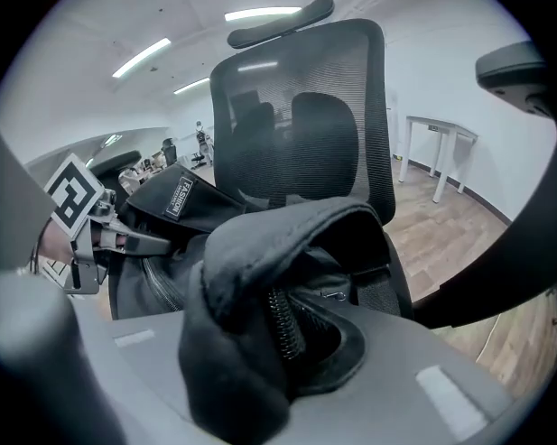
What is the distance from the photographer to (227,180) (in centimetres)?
37.2

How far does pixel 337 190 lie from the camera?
27.5 cm

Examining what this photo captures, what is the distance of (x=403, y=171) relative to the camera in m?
1.22

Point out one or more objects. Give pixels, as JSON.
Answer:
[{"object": "desk", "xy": [440, 134]}, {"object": "zipper", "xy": [283, 325]}]

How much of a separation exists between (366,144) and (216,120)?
1.356 feet

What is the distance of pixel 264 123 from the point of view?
284 millimetres

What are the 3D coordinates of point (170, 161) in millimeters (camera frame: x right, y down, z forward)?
(-2267, -1274, 2286)

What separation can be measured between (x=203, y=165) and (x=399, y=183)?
6.13 m

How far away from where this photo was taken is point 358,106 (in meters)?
0.19

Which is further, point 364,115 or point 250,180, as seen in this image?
point 250,180

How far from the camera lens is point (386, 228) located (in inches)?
32.52

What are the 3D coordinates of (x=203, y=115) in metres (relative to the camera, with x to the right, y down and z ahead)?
(-2.697, -3.798, 3.800)

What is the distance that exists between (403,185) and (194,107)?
20.296ft

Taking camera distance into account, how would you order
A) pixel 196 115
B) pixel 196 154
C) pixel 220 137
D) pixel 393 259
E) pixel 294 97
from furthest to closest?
pixel 196 154 → pixel 196 115 → pixel 220 137 → pixel 294 97 → pixel 393 259

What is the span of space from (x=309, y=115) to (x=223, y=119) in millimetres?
253

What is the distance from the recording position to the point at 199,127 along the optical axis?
394.8 cm

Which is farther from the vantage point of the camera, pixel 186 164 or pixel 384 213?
pixel 186 164

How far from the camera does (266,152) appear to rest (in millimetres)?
305
